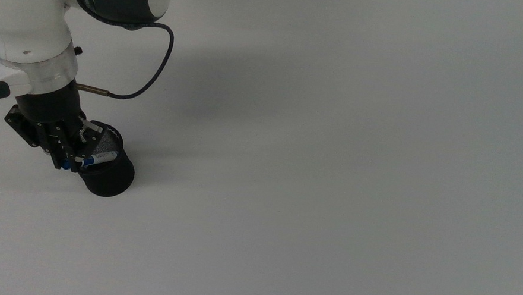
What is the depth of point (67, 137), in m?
0.71
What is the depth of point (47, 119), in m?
0.66
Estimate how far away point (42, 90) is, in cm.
61.4
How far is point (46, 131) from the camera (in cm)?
70.9
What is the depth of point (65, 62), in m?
0.61
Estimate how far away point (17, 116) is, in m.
0.71
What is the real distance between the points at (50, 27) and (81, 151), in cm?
21.1
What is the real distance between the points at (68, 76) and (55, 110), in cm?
5.2
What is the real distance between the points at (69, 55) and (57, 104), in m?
0.07
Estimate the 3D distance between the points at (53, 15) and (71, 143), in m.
0.21
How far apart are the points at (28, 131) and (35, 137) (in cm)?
1.7
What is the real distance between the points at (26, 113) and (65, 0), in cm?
14.8
